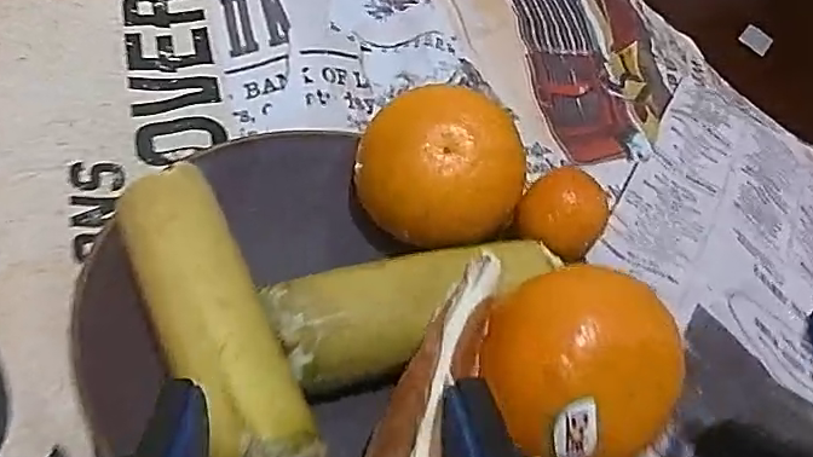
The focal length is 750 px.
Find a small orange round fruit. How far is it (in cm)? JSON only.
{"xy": [438, 165], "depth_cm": 26.2}
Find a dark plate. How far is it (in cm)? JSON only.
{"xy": [283, 191], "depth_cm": 28.4}
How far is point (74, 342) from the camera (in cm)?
21.6
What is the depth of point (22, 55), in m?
0.324
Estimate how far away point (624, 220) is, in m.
0.318
